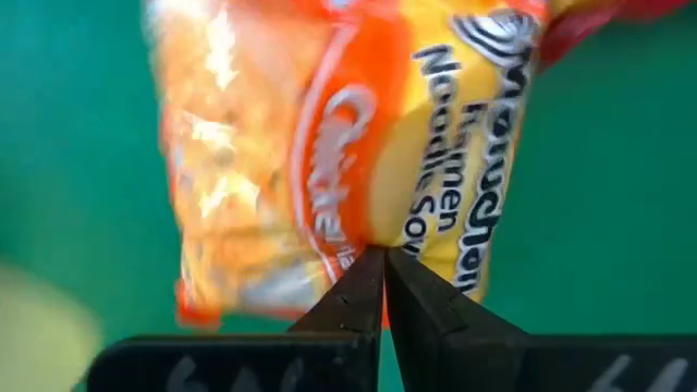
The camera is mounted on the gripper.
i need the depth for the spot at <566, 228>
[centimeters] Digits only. 14.4
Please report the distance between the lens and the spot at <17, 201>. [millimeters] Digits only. 141
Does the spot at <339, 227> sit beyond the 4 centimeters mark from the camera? Yep.
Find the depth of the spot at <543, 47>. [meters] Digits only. 0.110
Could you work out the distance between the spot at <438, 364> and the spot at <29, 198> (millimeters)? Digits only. 168
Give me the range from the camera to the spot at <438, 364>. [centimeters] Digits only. 6.0
